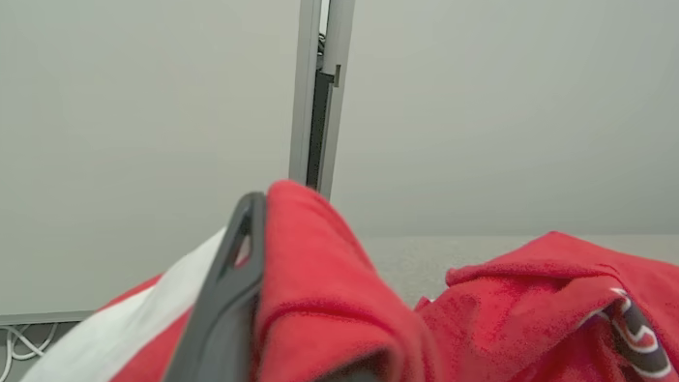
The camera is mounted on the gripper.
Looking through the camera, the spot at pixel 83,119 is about 63.6 centimetres away.
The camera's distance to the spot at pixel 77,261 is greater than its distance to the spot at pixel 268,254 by 63.7 centimetres.
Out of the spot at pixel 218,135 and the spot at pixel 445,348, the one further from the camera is the spot at pixel 218,135.
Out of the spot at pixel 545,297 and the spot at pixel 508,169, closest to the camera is the spot at pixel 545,297.
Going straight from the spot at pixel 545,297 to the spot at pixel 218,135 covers 53.6 centimetres.
